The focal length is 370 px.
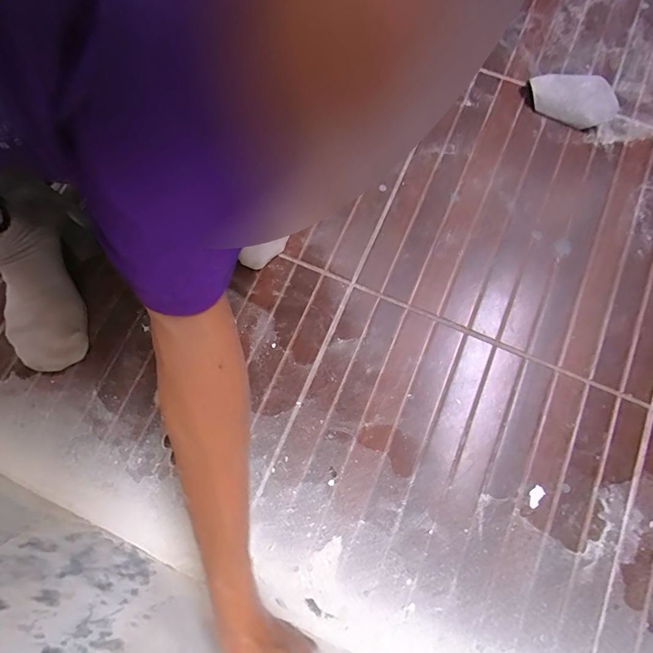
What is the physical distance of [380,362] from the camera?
0.470 meters

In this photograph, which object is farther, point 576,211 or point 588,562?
point 576,211

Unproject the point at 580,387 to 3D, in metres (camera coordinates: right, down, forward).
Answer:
(0.317, 0.077, 0.458)

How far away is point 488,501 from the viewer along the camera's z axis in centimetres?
42.8

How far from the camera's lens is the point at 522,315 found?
49.0 cm

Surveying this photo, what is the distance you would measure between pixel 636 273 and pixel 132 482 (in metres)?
0.678

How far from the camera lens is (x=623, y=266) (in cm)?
48.3

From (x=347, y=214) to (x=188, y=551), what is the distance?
461 millimetres

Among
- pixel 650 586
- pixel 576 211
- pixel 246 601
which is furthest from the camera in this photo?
pixel 576 211

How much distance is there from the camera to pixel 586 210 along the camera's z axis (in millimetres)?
512

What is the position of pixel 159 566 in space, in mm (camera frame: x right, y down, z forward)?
(-182, 262, 400)

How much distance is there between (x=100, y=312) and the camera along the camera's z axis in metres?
0.484

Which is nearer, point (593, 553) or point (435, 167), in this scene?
point (593, 553)

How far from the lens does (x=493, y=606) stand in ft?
1.319

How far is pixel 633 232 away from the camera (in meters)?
0.494

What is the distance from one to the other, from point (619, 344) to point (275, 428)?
1.515ft

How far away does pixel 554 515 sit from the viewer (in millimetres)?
423

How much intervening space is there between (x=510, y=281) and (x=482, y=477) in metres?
0.258

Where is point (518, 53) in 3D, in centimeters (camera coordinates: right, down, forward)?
(29.8, -42.3, 56.8)

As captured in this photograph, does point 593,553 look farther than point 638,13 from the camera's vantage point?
No

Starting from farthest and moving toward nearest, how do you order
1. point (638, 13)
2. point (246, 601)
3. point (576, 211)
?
point (638, 13) → point (576, 211) → point (246, 601)

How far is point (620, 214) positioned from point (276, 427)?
54.7cm

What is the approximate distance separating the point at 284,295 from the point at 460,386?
256mm
